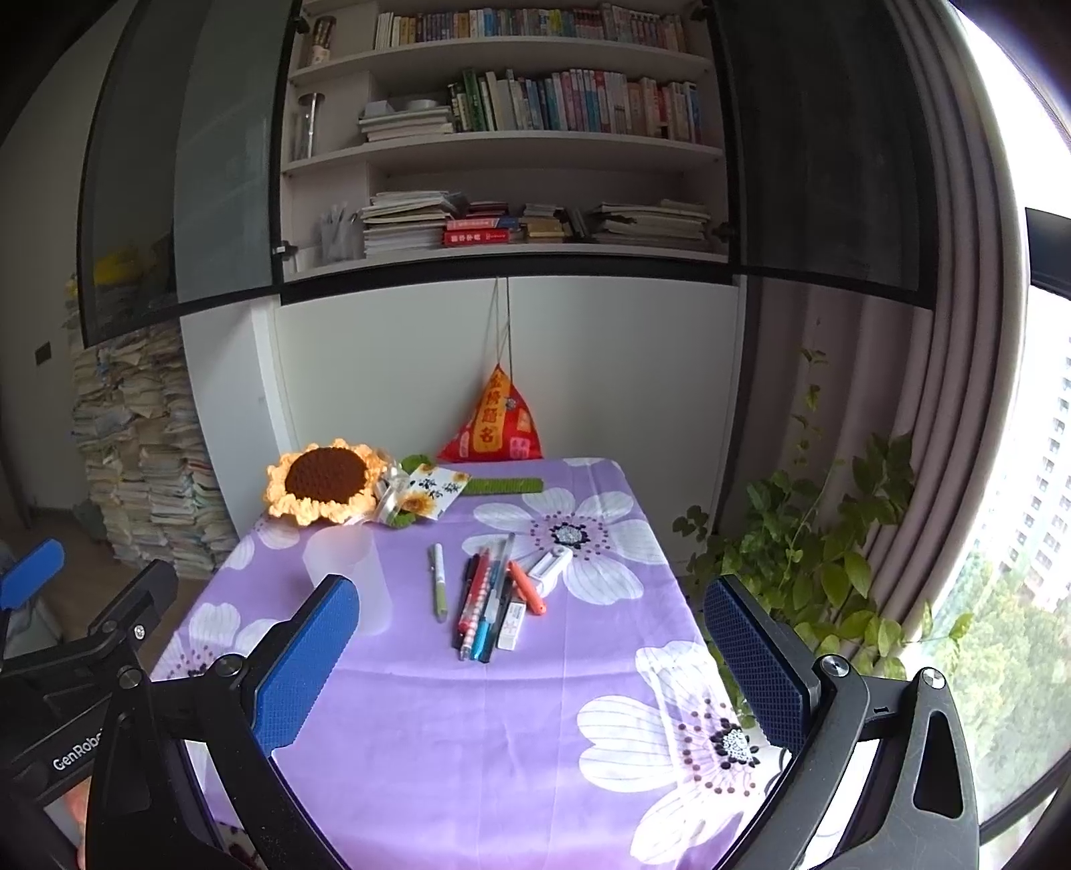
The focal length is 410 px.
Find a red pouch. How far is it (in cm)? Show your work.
Pixel: (500, 433)
Edge pixels: (473, 415), (540, 458)
Size in the image = √((540 − 473)² + (458 − 415)²) = 80 px
Physical size ≈ 15.5 cm
Depth = focal length × physical size / size in the image = 410 × 15.5 / 80 = 79.4 cm
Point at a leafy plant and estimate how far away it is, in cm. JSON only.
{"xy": [808, 575], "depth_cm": 56.1}
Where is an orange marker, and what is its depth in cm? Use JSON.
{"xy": [526, 587], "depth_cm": 41.3}
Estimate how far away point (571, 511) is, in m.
0.58
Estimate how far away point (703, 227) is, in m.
0.84
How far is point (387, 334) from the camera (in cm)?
80.0
